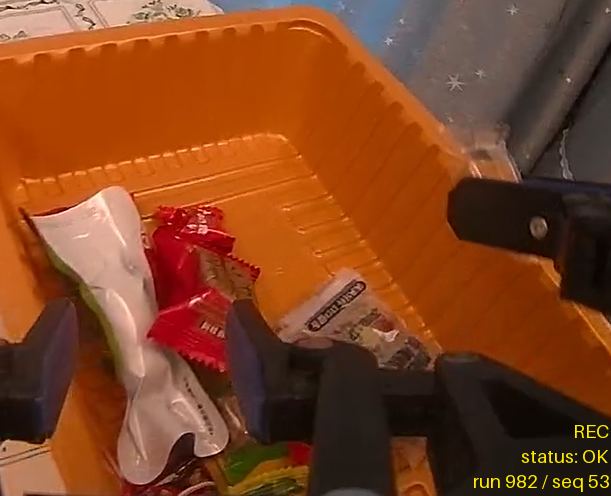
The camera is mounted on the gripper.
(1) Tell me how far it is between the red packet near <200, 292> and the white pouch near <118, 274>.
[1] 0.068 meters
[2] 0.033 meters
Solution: 2
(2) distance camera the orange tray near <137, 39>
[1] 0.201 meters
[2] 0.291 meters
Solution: 2
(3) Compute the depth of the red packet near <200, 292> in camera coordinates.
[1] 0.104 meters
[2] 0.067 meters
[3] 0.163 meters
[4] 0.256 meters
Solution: 4
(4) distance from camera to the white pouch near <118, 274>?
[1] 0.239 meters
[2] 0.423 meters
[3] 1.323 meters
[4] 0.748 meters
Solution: 1
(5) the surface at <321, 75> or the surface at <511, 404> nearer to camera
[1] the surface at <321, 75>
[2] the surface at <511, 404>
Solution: 2
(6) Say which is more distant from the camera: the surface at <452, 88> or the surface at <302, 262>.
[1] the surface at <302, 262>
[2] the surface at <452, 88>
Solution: 2
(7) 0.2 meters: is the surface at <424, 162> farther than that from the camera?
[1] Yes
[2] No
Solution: 1
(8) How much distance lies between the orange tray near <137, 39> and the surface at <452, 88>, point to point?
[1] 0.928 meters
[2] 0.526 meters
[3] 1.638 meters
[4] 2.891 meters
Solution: 1
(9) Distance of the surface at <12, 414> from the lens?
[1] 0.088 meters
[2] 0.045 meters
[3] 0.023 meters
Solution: 1
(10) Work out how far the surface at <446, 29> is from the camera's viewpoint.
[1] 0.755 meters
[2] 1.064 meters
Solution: 2
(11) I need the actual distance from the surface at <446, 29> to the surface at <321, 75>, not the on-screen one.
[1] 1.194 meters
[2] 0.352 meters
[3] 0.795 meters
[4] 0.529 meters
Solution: 3
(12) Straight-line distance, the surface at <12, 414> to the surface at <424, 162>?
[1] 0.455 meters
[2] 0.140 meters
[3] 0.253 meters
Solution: 3
